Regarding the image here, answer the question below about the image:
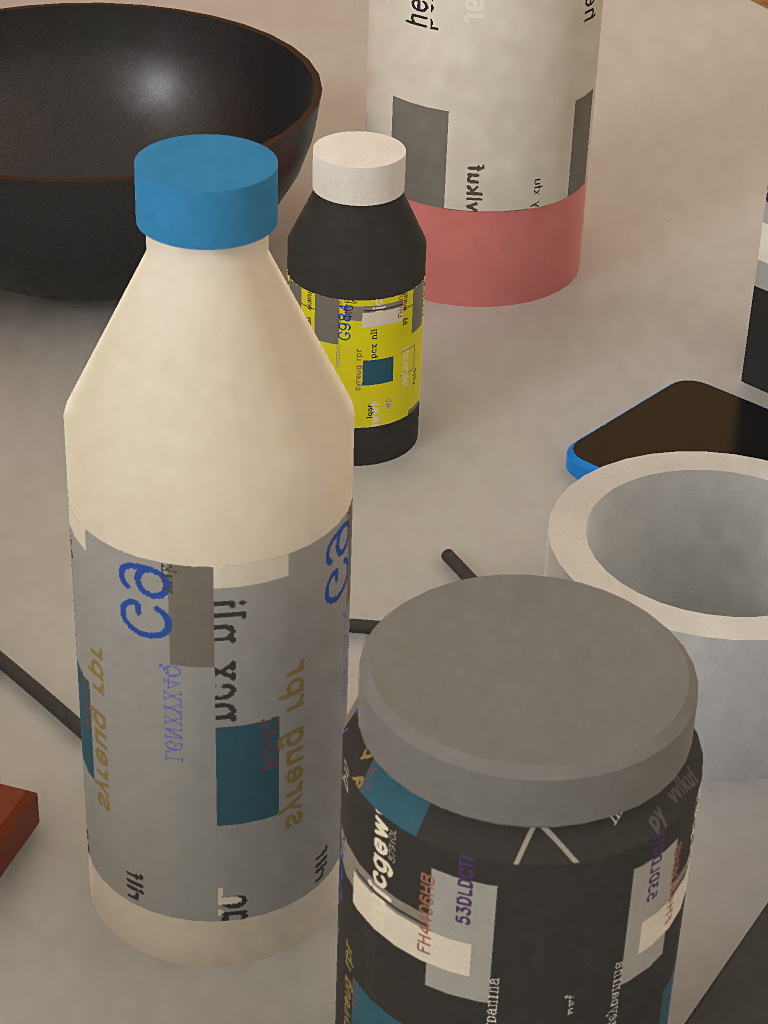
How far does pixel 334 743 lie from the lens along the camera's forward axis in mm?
515

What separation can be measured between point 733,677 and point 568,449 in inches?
6.73

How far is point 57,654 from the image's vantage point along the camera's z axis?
634 millimetres

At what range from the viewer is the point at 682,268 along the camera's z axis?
867 millimetres

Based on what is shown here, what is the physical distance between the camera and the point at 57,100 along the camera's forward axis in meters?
0.90

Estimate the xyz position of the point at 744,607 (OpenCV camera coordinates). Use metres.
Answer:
(0.111, 0.029, 0.663)

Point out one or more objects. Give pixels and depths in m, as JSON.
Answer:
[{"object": "jar", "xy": [516, 809], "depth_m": 0.399}]

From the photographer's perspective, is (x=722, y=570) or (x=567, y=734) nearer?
(x=567, y=734)

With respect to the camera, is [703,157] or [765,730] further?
[703,157]

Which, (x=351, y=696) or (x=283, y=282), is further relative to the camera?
(x=351, y=696)

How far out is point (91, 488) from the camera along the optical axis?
467 millimetres

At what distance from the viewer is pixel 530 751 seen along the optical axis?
1.310ft

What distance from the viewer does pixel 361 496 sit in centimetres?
71.3

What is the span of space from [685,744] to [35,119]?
56.6 centimetres

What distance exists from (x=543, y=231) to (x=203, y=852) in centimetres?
38.2

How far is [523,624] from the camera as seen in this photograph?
1.422 ft

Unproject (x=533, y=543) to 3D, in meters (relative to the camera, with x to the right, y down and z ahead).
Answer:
(0.048, 0.010, 0.693)

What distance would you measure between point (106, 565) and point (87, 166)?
45.9 centimetres
